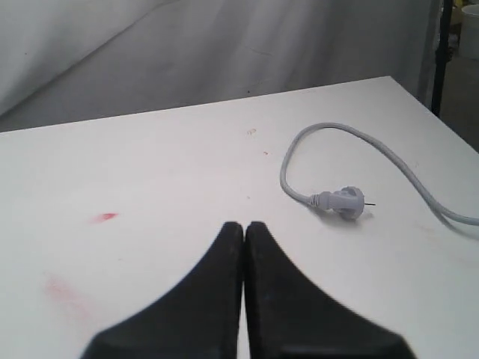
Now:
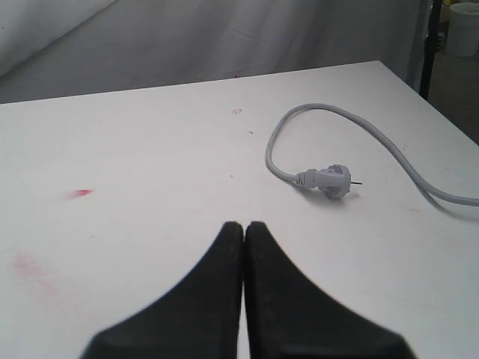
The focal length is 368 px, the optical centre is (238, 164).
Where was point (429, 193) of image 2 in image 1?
[442, 213]
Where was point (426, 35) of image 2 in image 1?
[437, 45]
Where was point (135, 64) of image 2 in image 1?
[151, 84]
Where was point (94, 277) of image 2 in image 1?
[122, 299]
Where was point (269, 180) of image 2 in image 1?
[284, 201]
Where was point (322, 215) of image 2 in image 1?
[336, 237]
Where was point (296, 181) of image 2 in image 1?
[311, 202]
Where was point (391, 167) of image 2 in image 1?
[403, 187]
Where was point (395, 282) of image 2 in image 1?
[409, 303]
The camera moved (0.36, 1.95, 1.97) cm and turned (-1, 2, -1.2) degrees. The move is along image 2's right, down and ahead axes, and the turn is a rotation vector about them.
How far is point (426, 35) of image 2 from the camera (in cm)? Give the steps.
Same point in image 1: (437, 45)
Lens distortion: small
Without the rotation = (437, 45) rotated by (1, -2, 1.2) degrees = (424, 44)
Disparity in y = 44 − 35 = 9 px, too small to triangulate
Depth by eye ≈ 95.9 cm
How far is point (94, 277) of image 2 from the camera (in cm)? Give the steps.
Same point in image 1: (122, 299)
Lens distortion: small
Without the rotation = (122, 299) rotated by (1, -2, 1.2) degrees = (106, 291)
Disparity in y = 291 − 277 = 14 px
Pixels from centre = 291 − 164 = 127 px
Depth = (focal length × move down − pixels from centre × move ahead) / disparity = (368 × 1.95 − 127 × 1.97) / 14 = (717.6 − 250.19) / 14 = 467.41 / 14 = 33.4 cm
